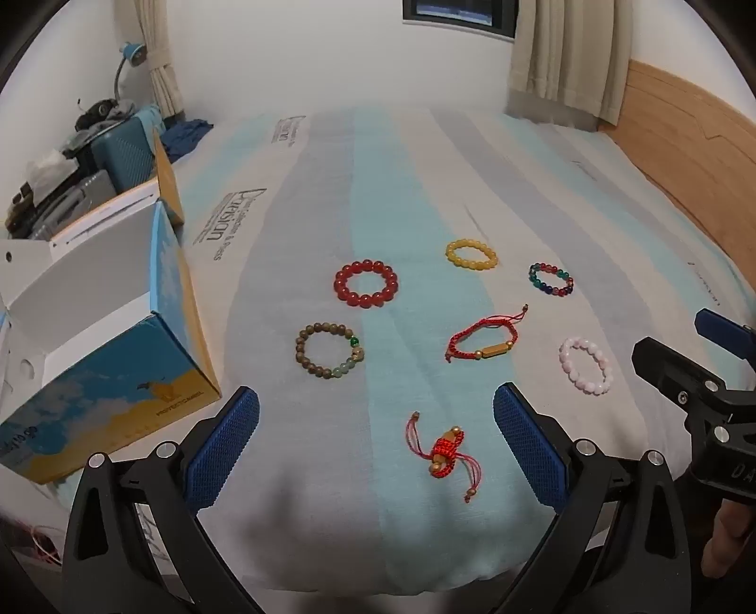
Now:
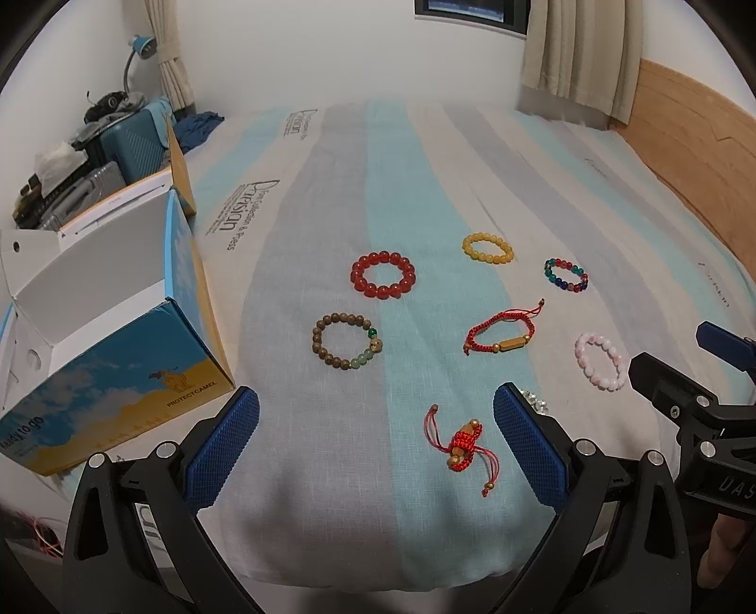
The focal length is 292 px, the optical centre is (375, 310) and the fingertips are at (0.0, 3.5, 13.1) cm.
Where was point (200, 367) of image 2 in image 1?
[187, 377]
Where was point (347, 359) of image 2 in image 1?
[329, 368]
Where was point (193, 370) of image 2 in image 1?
[180, 380]
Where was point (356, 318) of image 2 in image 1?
[338, 327]
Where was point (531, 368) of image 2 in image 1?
[514, 374]
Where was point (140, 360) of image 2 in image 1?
[129, 371]
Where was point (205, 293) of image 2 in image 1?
[192, 303]
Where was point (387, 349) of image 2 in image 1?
[369, 357]
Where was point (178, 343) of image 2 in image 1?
[164, 355]
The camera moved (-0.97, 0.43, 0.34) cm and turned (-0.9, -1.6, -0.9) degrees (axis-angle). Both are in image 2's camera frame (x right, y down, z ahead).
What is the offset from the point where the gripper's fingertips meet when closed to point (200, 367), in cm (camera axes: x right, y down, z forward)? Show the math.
Match in image 1: (187, 377)
Lens distortion: too large to triangulate
Depth ≈ 19.7 cm
Right of the camera ≈ -13.8 cm
Down from the camera ≈ 4.5 cm
From the fingertips = (right, down, depth) - fingertips = (-13.8, 4.5, 19.7) - (0.0, 3.5, 13.1) = (-13.8, 1.0, 6.6) cm
Between the fingers? no
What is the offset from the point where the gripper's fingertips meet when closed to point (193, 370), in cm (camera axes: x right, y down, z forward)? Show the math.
Match in image 1: (180, 380)
Lens distortion: too large to triangulate
Depth ≈ 19.3 cm
Right of the camera ≈ -14.3 cm
Down from the camera ≈ 4.7 cm
From the fingertips = (right, down, depth) - fingertips = (-14.3, 4.7, 19.3) - (0.0, 3.5, 13.1) = (-14.3, 1.2, 6.2) cm
Between the fingers? no
